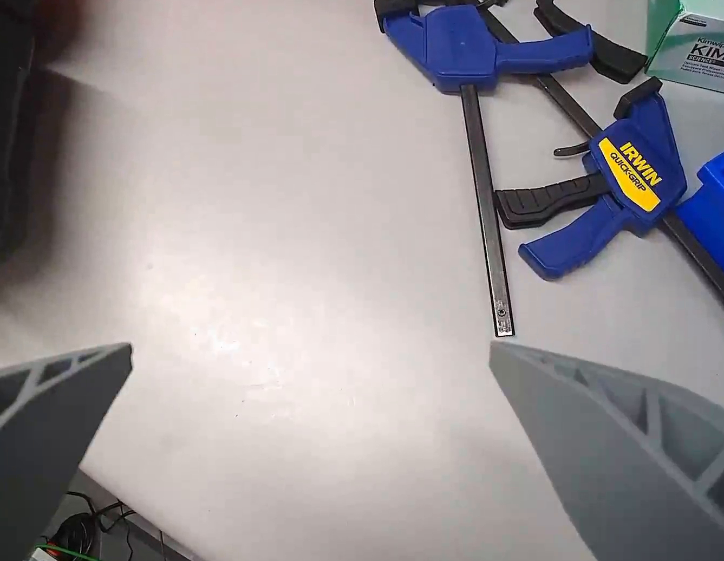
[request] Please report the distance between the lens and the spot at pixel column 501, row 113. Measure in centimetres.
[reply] Around 40.8 centimetres.
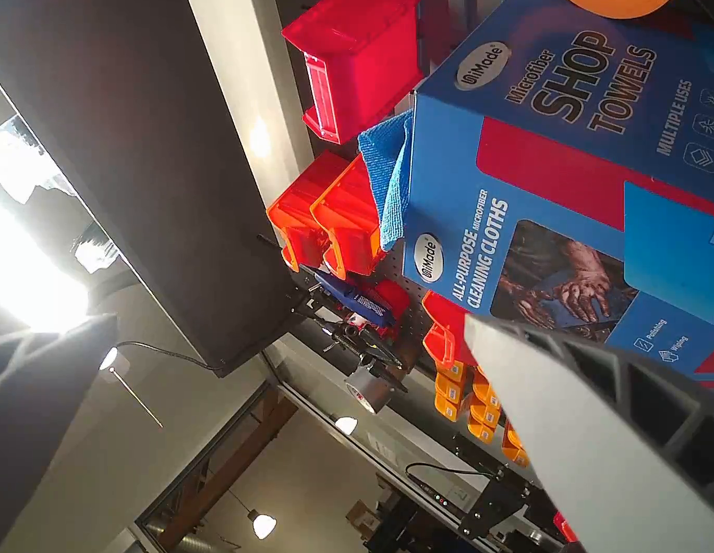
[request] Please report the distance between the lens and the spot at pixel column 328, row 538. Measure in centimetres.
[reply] Around 543.2 centimetres.
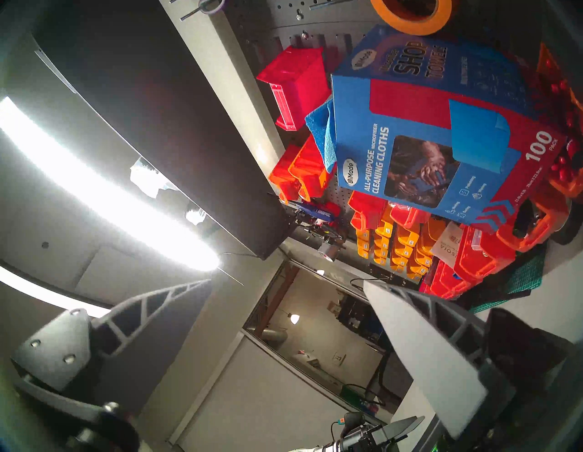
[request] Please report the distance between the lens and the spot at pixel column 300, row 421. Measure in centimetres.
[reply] Around 200.6 centimetres.
